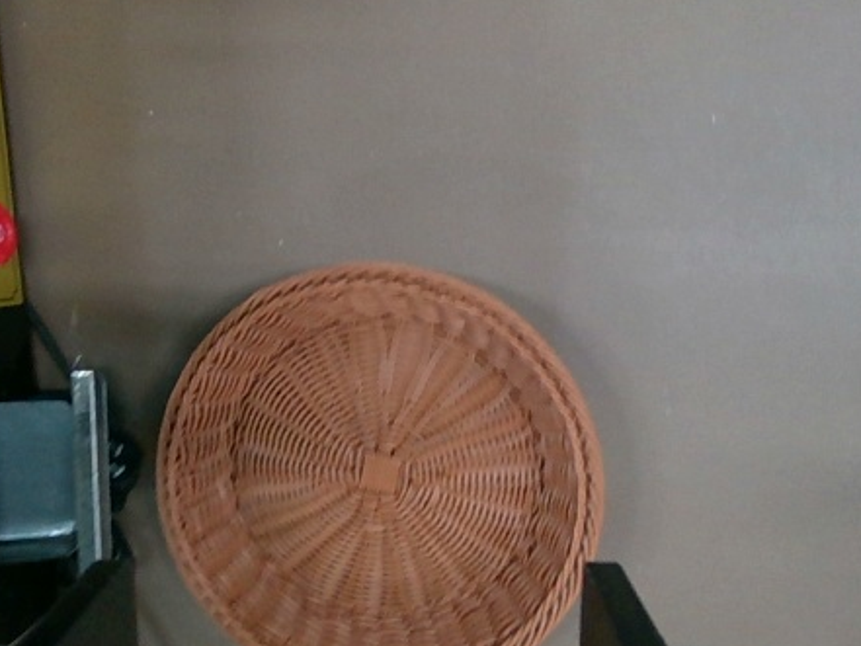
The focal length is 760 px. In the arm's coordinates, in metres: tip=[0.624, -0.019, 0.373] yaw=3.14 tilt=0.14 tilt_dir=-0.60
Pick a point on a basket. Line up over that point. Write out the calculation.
Basket: pixel (383, 463)
Going straight down, the gripper lands at: (459, 357)
Gap right in the picture ≈ -0.053 m
Gap up in the picture ≈ -0.073 m
Picture right, in the arm's axes = (cos(yaw), sin(yaw)) = (cos(3.14), sin(3.14)) = (-1.000, 0.002)
Picture up, in the arm's axes = (-sin(yaw), cos(yaw)) = (-0.002, -1.000)
Move = gap right * picture right + gap up * picture up = -0.053 * (-1.000, 0.002) + (-0.073) * (-0.002, -1.000) = (0.053, 0.073) m
Target = tip + move = (0.624, -0.019) + (0.053, 0.073) = (0.677, 0.054) m
Length of the move = sqrt(0.053^2 + 0.073^2) = 0.090 m
Already lined up (within 0.02 m)? 0.090 >= 0.02, so no
